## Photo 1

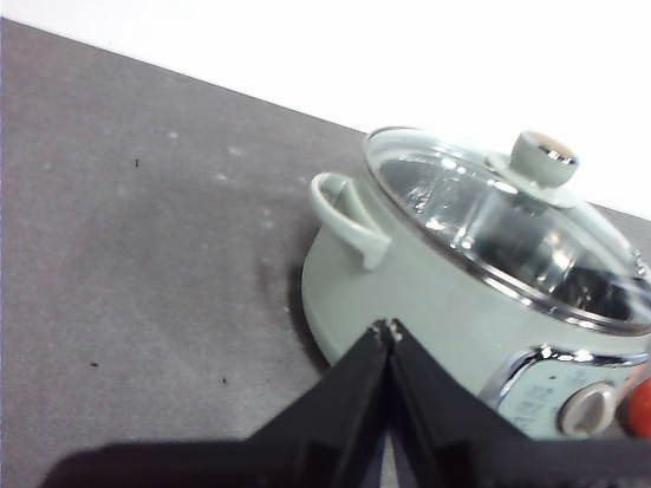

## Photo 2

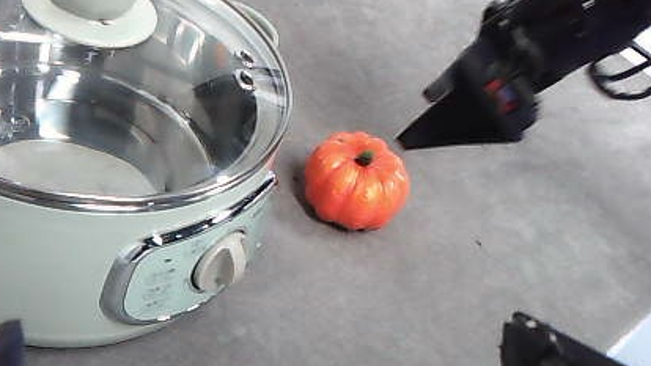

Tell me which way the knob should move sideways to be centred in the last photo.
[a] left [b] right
b
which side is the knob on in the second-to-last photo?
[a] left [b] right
b
